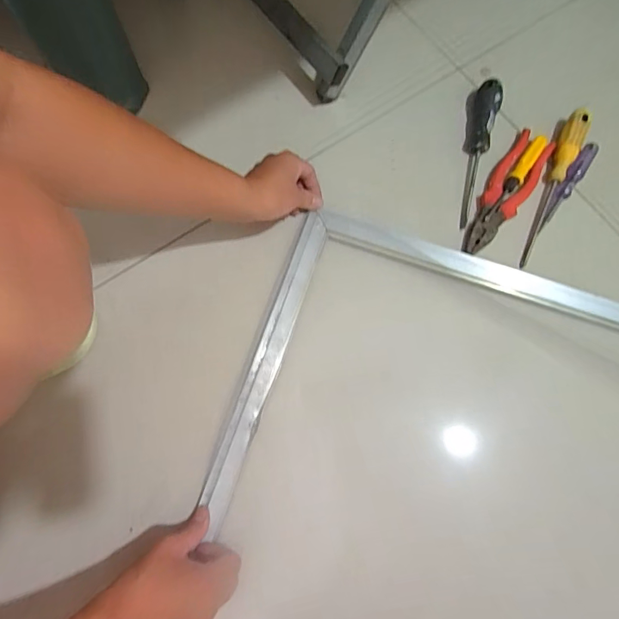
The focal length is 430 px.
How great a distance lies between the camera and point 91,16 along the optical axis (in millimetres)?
527

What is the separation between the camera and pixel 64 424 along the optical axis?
0.45m

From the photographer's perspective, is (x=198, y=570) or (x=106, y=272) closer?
(x=198, y=570)

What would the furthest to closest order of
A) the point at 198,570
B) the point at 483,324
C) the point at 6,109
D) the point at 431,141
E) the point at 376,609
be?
the point at 431,141, the point at 483,324, the point at 376,609, the point at 198,570, the point at 6,109

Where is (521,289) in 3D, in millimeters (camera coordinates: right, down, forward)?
(248, -24, 497)

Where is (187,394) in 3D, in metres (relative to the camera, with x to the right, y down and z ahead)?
(-0.134, 0.093, 0.468)

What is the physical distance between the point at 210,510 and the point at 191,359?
0.16 metres

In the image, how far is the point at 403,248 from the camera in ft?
1.67

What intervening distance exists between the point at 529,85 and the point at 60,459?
2.619ft

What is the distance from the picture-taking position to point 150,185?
1.156 ft

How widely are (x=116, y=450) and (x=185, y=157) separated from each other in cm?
30.8

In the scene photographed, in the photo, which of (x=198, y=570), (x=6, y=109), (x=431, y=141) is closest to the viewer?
(x=6, y=109)

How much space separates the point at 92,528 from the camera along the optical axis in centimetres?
42.7

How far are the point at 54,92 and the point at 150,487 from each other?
365 mm

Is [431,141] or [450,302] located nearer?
[450,302]

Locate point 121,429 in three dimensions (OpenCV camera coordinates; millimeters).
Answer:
(-201, 129, 457)

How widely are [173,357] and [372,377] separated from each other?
0.744 feet

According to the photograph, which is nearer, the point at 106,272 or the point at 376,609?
the point at 376,609

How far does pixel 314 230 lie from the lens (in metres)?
0.51

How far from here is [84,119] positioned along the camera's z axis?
0.952 ft

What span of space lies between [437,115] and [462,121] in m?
0.04

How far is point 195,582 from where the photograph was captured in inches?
14.10

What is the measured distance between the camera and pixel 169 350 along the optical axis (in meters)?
0.48
